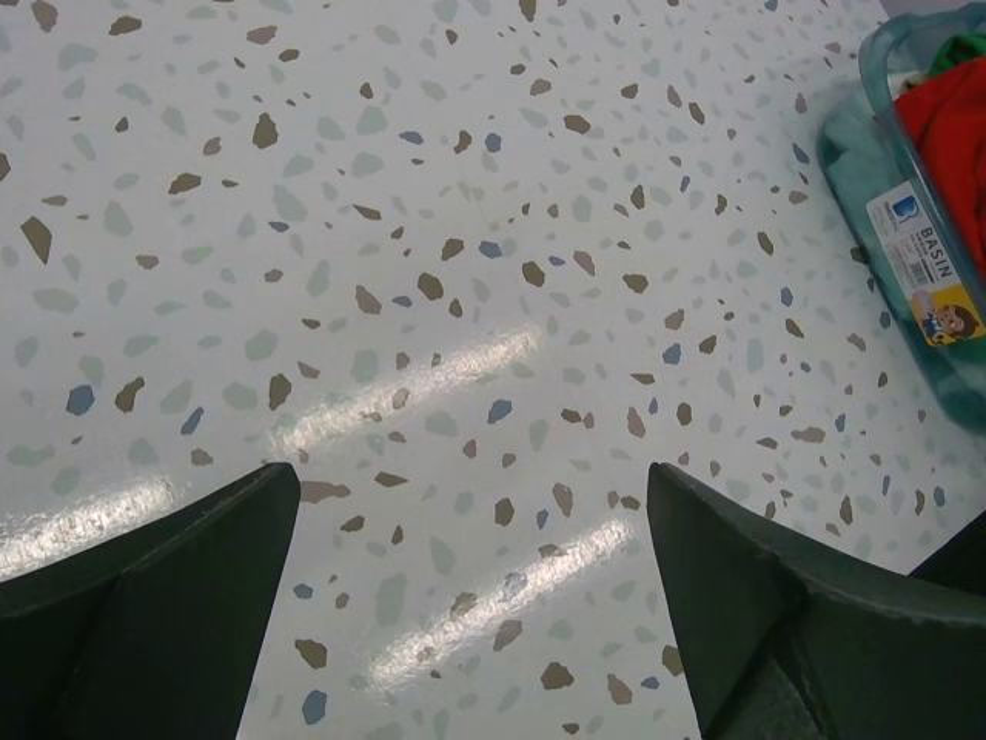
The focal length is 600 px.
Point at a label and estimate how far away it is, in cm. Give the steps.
Pixel: (940, 301)
Edge pixels: (884, 194), (959, 341)
Apparent size = √((959 − 884)² + (341 − 194)²) = 165 px
Actual size ≈ 12.4 cm
Depth = focal length × actual size / apparent size = 600 × 12.4 / 165 = 45.1 cm
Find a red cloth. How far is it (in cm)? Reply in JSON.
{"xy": [943, 114], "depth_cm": 42.0}
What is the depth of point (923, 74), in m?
0.466
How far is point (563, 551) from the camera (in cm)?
36.1
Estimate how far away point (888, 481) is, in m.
0.452
